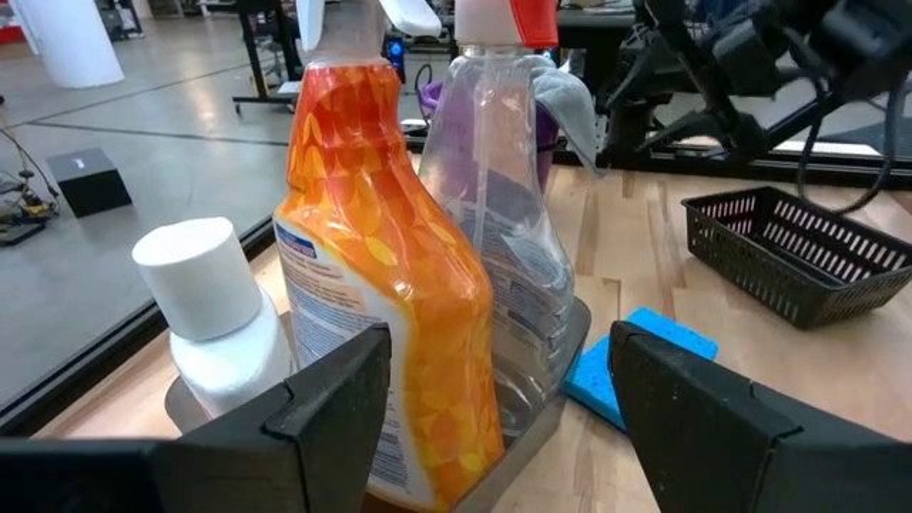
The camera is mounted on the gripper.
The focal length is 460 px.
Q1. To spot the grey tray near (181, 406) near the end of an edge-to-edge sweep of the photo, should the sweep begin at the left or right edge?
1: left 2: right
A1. 2

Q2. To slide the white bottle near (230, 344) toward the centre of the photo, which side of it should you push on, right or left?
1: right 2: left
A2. 2

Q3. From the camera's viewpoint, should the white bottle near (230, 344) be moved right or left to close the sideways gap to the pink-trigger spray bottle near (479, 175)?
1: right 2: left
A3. 1

